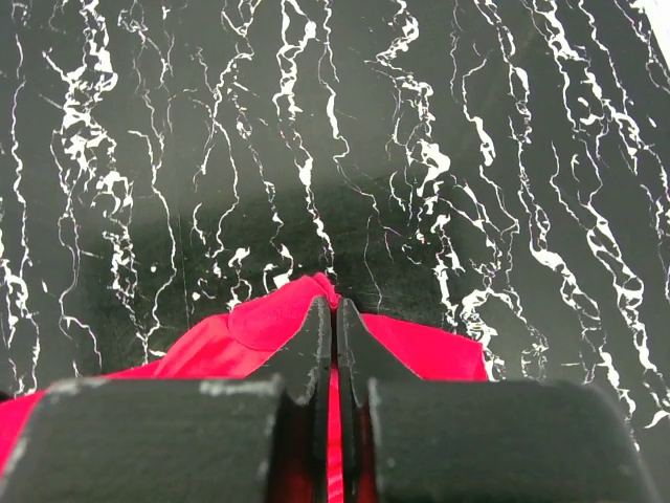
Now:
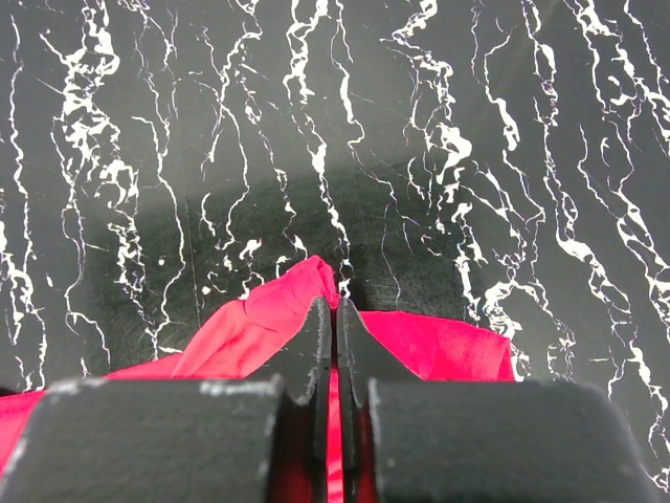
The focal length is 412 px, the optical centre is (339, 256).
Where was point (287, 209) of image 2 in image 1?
[274, 219]
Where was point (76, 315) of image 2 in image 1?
[70, 320]
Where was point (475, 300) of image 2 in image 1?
[453, 306]
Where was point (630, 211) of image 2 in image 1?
[599, 223]
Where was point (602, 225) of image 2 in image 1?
[573, 237]
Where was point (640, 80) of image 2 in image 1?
[607, 101]
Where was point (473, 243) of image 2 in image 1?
[451, 253]
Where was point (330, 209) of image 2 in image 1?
[315, 219]
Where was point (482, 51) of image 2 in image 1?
[460, 73]
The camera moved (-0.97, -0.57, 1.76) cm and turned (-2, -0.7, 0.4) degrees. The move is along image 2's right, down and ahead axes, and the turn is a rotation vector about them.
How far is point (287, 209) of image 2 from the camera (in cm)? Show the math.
Match in image 1: (274, 219)
Lens distortion: small
With the camera's turn undone = (274, 219) rotated by (2, 0.7, -0.4) degrees = (279, 205)
Parallax in x = 279 - 287 = -8 px, too small to triangulate
Estimated depth ~ 36.9 cm
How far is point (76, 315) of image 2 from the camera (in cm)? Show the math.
Match in image 1: (70, 320)
Lens distortion: small
With the camera's turn undone = (70, 320) rotated by (2, 0.7, -0.4) degrees = (79, 307)
Parallax in y = 307 - 315 = -8 px, too small to triangulate
Estimated depth ~ 35.7 cm
